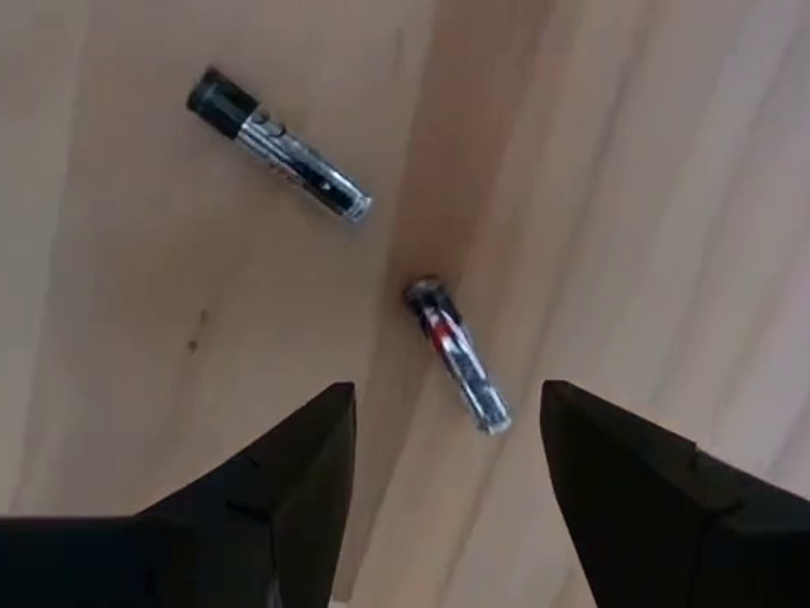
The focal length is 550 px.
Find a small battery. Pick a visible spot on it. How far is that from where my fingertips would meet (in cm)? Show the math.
Where the fingertips would meet: at (444, 400), depth ≈ 10.9 cm
Small battery: at (223, 103), depth ≈ 11.0 cm
Ahead = object depth - fingertip depth = 11.0 - 10.9 = 0.1 cm
Right of the fingertips ≈ -4.4 cm
Down from the fingertips ≈ -5.9 cm
Total distance = √(ahead² + right² + down²) = √(0.1² + (-4.4)² + (-5.9)²) = 7.4 cm
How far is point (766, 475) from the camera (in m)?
0.164
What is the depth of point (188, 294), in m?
0.125
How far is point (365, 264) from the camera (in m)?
0.129
